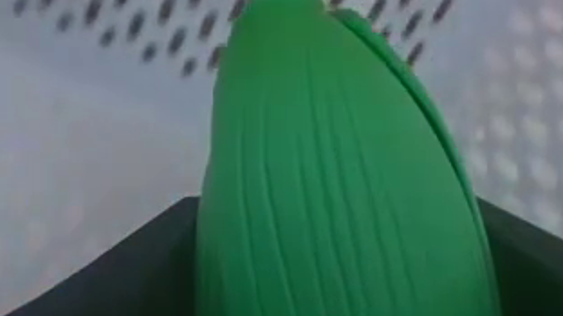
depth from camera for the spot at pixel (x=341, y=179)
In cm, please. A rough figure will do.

8 cm

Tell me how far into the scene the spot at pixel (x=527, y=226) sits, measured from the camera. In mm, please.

92 mm

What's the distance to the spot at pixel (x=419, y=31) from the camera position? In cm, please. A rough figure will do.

16 cm

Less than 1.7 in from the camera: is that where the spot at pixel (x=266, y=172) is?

No

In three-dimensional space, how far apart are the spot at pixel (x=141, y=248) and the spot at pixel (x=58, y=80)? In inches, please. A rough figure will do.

4 in

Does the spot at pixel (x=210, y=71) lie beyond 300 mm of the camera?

No

